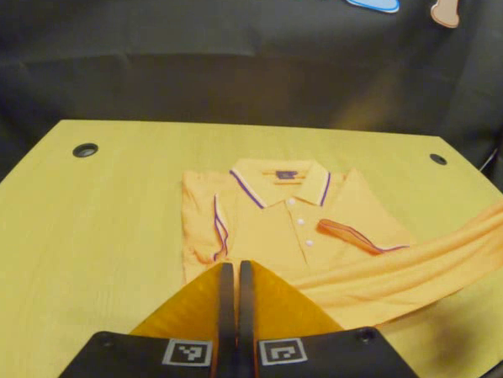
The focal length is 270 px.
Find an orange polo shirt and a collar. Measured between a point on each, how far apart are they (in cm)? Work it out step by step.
Orange polo shirt: at (288, 215), depth ≈ 39.3 cm
Collar: at (251, 171), depth ≈ 48.3 cm
Gap in the image plane ≈ 8.7 cm
Depth gap = 48.3 - 39.3 = 9.0 cm
Straight-line distance = √(gap in the image plane² + depth gap²) = √(8.7² + 9.0²) = 12.5 cm
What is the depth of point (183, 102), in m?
0.658
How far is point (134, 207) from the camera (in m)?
0.388
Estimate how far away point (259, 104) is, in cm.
66.5
